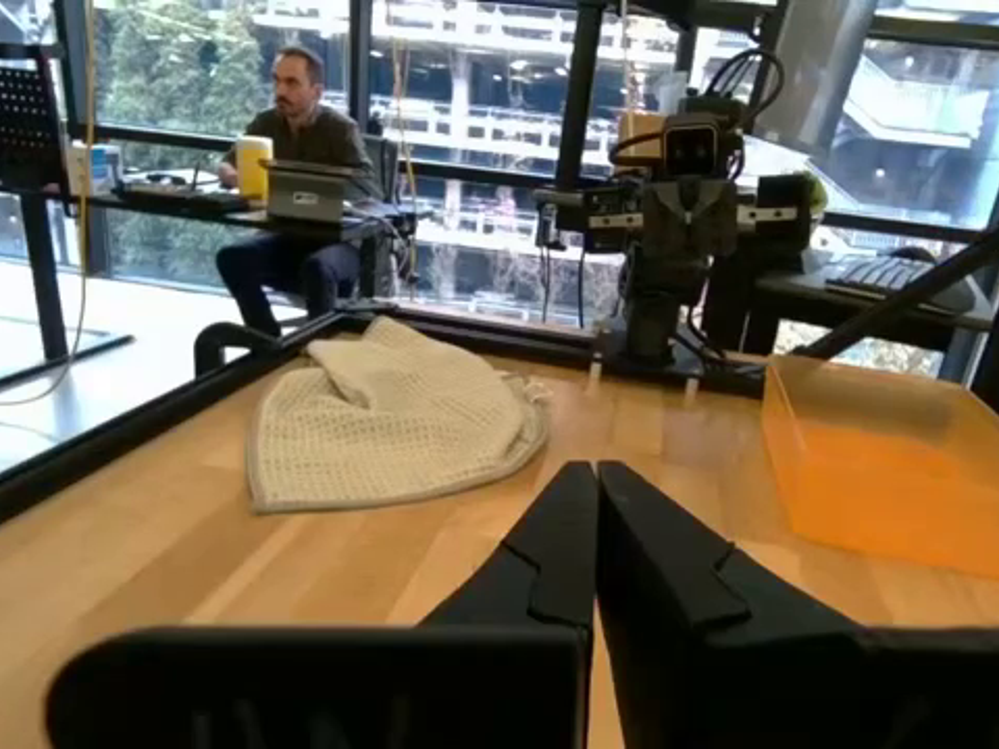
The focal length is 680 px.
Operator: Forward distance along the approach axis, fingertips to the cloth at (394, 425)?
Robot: About 40.0 cm.
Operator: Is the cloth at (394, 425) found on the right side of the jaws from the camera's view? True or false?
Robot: False
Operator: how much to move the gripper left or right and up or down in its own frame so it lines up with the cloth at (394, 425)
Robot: Left 12.3 cm, down 16.2 cm.
